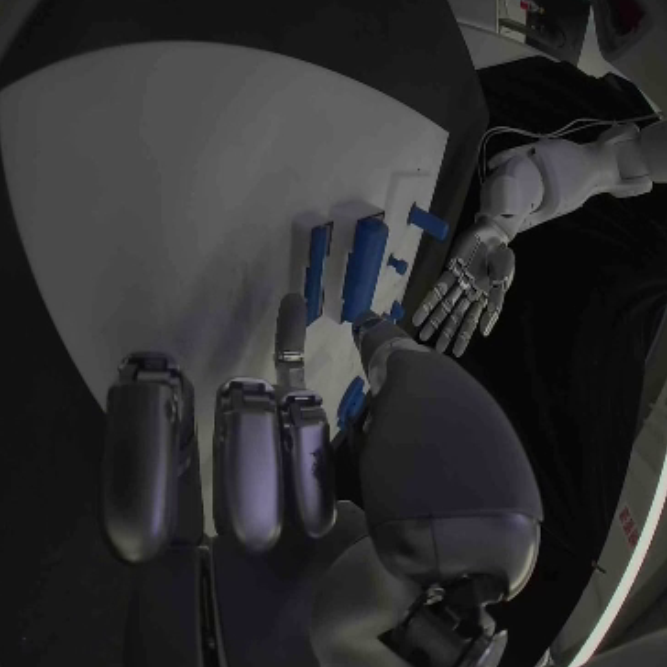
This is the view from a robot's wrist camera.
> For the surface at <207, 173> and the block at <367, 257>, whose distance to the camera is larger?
The block at <367, 257> lies farther out.
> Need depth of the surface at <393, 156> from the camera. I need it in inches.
Looks like 7.7 in.
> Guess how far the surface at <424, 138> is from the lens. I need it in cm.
23.6 cm from the camera.
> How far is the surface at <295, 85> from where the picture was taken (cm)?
I'd estimate 9.8 cm.
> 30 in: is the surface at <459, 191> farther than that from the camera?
Nope
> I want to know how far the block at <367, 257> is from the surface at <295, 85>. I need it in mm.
Roughly 102 mm.
